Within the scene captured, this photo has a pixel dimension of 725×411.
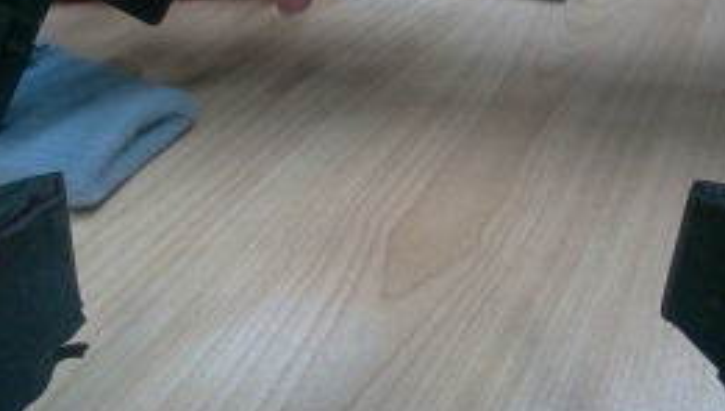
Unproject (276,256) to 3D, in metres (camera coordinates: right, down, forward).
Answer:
(-0.024, 0.014, 0.165)

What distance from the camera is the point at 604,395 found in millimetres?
143

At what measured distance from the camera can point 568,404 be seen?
14.0 cm

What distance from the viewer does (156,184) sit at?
183 millimetres

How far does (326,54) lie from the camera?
0.245 meters

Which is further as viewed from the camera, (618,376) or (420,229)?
(420,229)

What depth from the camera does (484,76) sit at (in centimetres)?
24.0

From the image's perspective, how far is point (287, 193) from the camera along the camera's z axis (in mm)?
184

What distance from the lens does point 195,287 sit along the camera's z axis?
15.5 cm

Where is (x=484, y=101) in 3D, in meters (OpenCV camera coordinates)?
(0.045, -0.039, 0.227)

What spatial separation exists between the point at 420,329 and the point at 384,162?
0.064 m

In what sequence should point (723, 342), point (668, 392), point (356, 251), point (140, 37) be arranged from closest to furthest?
point (723, 342)
point (668, 392)
point (356, 251)
point (140, 37)

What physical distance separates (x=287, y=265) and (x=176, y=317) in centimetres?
3.2

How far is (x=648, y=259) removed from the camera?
0.175 m

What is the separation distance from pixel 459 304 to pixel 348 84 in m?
0.106

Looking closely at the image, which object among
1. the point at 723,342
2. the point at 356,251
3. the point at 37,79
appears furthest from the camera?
the point at 37,79

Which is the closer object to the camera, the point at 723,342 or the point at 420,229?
the point at 723,342

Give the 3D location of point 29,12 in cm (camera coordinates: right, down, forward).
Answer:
(-8.7, -5.1, 14.9)

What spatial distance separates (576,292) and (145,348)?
0.110 meters

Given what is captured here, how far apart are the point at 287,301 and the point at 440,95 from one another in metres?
0.110

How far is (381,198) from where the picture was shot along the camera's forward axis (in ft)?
0.607

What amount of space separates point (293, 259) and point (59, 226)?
0.306 ft

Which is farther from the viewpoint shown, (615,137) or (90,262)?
(615,137)
